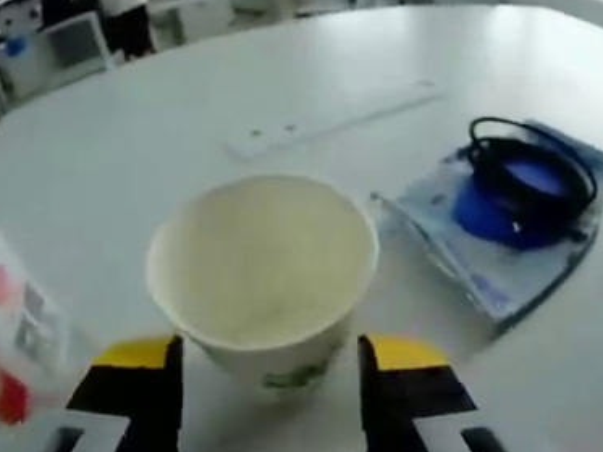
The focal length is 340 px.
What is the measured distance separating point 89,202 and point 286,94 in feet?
0.833

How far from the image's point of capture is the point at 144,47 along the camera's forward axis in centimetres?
197.5

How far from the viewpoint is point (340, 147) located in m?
0.287

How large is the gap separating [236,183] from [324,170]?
150 mm

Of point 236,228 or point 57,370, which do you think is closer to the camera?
point 57,370

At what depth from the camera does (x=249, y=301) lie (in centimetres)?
13.1

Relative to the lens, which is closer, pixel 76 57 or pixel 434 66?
pixel 434 66

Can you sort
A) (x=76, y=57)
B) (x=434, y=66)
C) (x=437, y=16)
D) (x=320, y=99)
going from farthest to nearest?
(x=76, y=57) → (x=437, y=16) → (x=434, y=66) → (x=320, y=99)

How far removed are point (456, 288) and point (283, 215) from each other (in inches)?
4.35

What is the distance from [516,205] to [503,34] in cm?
71.1

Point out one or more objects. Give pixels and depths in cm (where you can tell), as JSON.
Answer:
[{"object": "desk", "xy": [222, 89], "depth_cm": 42.8}, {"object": "black coiled cable", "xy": [524, 173]}]

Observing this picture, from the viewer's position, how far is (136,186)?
0.891 feet

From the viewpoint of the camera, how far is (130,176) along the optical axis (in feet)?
0.933

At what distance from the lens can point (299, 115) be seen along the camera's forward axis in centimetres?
34.2

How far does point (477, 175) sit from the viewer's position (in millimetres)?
215

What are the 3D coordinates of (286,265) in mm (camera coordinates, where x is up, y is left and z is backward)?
(-15, 5, -132)

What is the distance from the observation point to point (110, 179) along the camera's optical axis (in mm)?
285

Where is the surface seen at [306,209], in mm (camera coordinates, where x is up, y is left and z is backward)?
(6, -2, -123)
